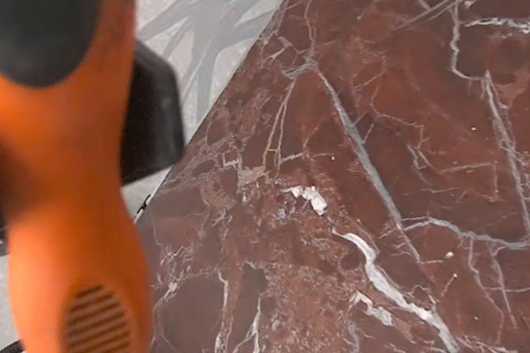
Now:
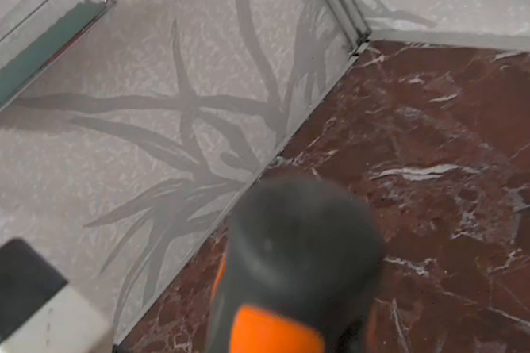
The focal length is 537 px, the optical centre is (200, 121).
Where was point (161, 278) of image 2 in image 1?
[214, 94]
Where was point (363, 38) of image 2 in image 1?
out of view
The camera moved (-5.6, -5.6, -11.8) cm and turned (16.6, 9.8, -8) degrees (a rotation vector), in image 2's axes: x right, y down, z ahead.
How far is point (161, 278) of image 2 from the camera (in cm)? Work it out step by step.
Same point in image 1: (214, 94)
Lens distortion: small, but non-square pixels can throw off triangulation
Estimated depth ≈ 82.7 cm
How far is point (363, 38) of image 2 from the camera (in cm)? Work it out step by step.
Same point in image 1: out of view, so can't triangulate
Estimated depth ≈ 89.6 cm
